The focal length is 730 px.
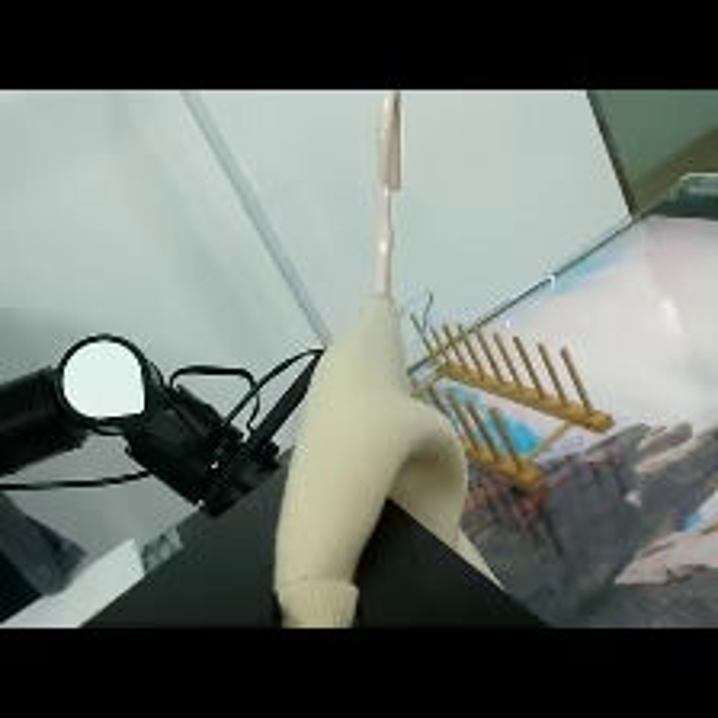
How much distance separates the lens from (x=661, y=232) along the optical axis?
1253mm

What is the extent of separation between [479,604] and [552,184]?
4.212ft

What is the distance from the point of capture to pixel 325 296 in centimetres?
124.8

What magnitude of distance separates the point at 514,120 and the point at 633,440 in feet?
2.222

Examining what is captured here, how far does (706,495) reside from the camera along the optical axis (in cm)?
67.2

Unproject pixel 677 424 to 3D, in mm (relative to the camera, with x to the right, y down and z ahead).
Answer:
(388, 26, 780)

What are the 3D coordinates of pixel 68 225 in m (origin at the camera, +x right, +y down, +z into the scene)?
(-0.362, -0.260, 1.092)

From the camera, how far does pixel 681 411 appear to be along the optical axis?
79.7 centimetres

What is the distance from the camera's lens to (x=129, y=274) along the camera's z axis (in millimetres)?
1143

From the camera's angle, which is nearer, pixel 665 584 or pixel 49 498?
pixel 665 584

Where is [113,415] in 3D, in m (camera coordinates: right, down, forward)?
(-0.172, 0.013, 0.637)

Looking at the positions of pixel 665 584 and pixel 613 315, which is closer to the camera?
pixel 665 584

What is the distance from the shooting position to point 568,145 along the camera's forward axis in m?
1.273

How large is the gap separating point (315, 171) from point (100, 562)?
2.366 feet

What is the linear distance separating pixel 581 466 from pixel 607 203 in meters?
0.716

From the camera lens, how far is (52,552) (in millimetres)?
1172

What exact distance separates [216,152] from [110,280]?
0.838ft

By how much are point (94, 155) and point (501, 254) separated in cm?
69.9

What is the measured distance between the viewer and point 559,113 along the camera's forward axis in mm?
1250

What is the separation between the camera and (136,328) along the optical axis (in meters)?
1.175
